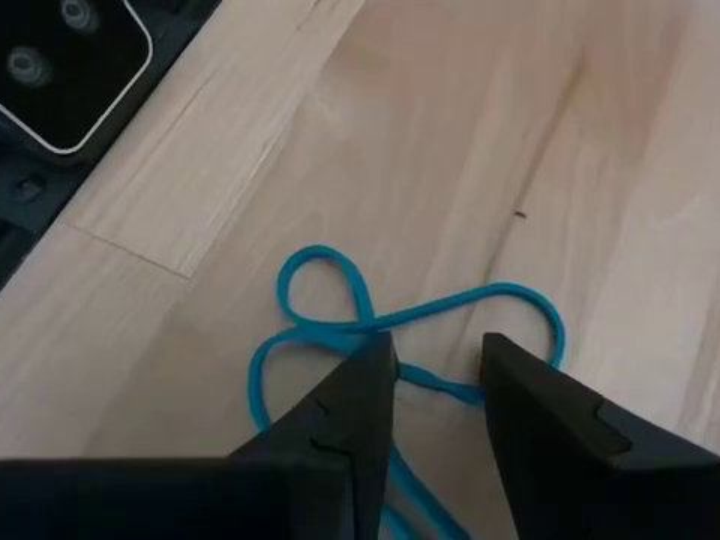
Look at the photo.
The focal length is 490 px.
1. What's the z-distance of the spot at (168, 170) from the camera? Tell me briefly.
From the lens, the spot at (168, 170) is about 12.4 centimeters away.
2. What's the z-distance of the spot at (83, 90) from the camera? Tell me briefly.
From the lens, the spot at (83, 90) is about 12.2 centimeters away.
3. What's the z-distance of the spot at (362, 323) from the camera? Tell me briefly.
From the lens, the spot at (362, 323) is about 10.4 centimeters away.
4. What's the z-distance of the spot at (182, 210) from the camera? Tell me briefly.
From the lens, the spot at (182, 210) is about 11.9 centimeters away.
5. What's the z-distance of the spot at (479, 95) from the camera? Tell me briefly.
From the lens, the spot at (479, 95) is about 12.1 centimeters away.
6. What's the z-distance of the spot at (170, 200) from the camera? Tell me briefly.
From the lens, the spot at (170, 200) is about 12.1 centimeters away.
